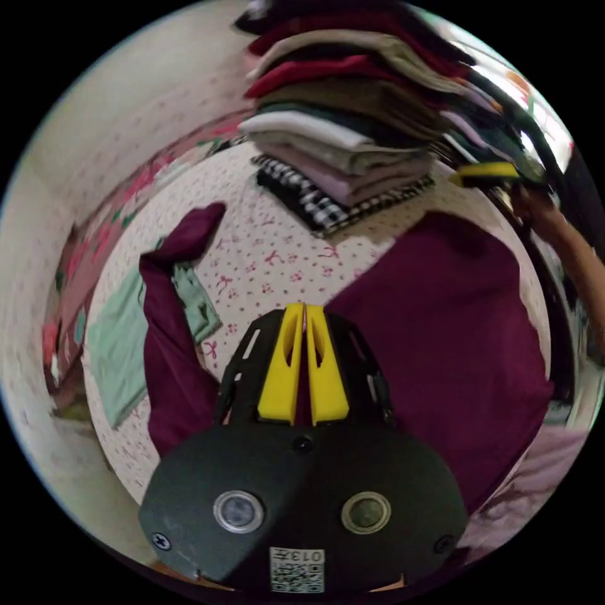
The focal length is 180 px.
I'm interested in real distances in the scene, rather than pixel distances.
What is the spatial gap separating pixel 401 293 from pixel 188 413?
31.7 centimetres

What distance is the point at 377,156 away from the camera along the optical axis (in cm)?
16.6

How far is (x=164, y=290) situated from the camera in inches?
8.01

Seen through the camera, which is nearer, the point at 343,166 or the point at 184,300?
the point at 343,166

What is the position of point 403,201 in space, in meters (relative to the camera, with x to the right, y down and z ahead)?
(0.187, -0.199, 0.270)

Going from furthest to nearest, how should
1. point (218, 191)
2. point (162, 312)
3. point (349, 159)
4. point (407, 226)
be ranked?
point (218, 191), point (407, 226), point (162, 312), point (349, 159)

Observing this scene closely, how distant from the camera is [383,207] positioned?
257 millimetres

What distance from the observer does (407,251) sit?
0.23 m

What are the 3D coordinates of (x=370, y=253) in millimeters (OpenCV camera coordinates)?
(94, -76, 238)

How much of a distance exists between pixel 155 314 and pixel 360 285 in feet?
0.94

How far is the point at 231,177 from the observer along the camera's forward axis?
34.5 centimetres

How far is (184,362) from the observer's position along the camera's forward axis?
0.585 feet

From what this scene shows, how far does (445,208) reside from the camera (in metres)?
0.26

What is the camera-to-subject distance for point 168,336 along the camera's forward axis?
7.53 inches

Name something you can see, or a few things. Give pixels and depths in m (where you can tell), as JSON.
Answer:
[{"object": "pale green garment", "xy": [117, 351]}, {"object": "round table", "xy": [271, 253], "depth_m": 0.251}, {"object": "purple long sleeve shirt", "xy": [440, 328]}]

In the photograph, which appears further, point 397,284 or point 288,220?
point 288,220

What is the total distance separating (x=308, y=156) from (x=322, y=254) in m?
0.15

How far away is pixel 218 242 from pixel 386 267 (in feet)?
0.87
